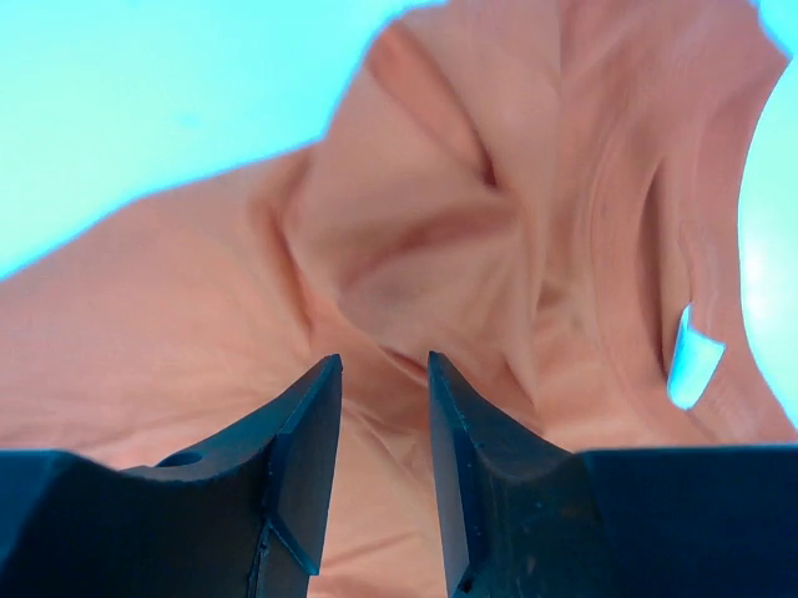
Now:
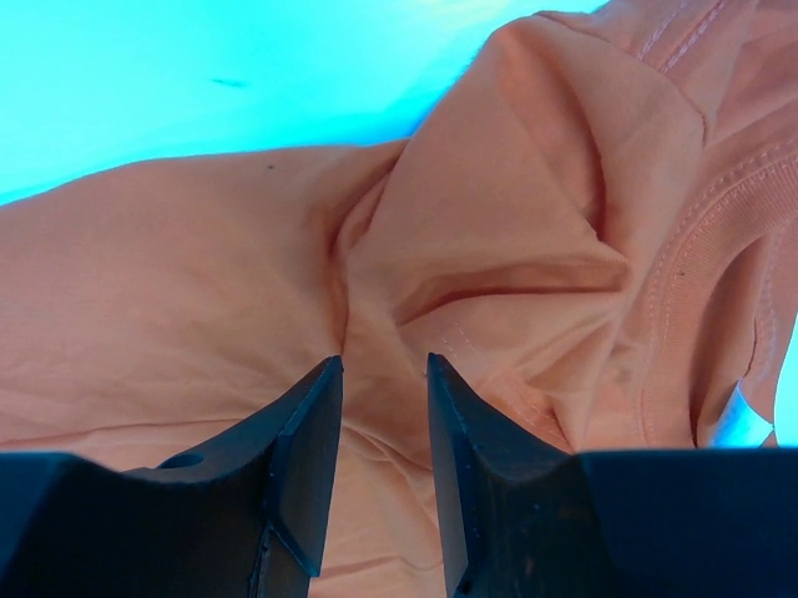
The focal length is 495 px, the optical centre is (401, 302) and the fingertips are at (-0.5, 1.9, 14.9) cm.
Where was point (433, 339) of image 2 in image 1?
[382, 309]
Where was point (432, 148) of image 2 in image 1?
[335, 142]
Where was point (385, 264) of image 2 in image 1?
[321, 246]
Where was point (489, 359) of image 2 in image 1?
[434, 323]
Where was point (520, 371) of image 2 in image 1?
[465, 331]
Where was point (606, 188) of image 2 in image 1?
[483, 145]
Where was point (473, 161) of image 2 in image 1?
[369, 146]
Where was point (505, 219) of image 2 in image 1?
[408, 191]
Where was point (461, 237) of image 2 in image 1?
[376, 212]
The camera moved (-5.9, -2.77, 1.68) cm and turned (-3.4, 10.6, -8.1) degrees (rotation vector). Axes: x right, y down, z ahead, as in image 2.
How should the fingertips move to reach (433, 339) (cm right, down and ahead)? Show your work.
Same point in image 1: (382, 309)
Lens distortion: small
Without the rotation = (382, 309) rotated by (3.4, -10.6, 8.1) degrees = (290, 270)
Shift in x = 290 - 433 = -143 px
Pixels from centre = 290 - 401 = -111 px
Depth = (focal length * move right - pixels from centre * move ahead) / shift = (495 * (-5.9) - (-111) * 1.68) / (-143) = (-2920.5 - (-186.48)) / (-143) = -2734.02 / (-143) = 19.1 cm
Right of the camera = (x - centre x) * depth / focal length = (433 - 401) * 19.1 / 495 = 1.2 cm
Down from the camera = (y - centre y) * depth / focal length = (339 - 302) * 19.1 / 495 = 1.4 cm
From the fingertips = (right, down, depth) - fingertips = (1.2, 1.4, 19.1) - (-0.5, 1.9, 14.9) = (1.7, -0.5, 4.2) cm
Between the fingers? no
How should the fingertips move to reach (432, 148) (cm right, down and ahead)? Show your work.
Same point in image 1: (335, 142)
Lens distortion: small
Without the rotation = (335, 142) rotated by (3.4, -10.6, 8.1) degrees = (263, 87)
Shift in x = 263 - 432 = -169 px
Pixels from centre = 263 - 401 = -138 px
Depth = (focal length * move right - pixels from centre * move ahead) / shift = (495 * (-5.9) - (-138) * 1.68) / (-169) = (-2920.5 - (-231.84)) / (-169) = -2688.66 / (-169) = 15.9 cm
Right of the camera = (x - centre x) * depth / focal length = (432 - 401) * 15.9 / 495 = 1.0 cm
Down from the camera = (y - centre y) * depth / focal length = (148 - 302) * 15.9 / 495 = -4.9 cm
From the fingertips = (right, down, depth) - fingertips = (1.0, -4.9, 15.9) - (-0.5, 1.9, 14.9) = (1.5, -6.8, 1.0) cm
Between the fingers? no
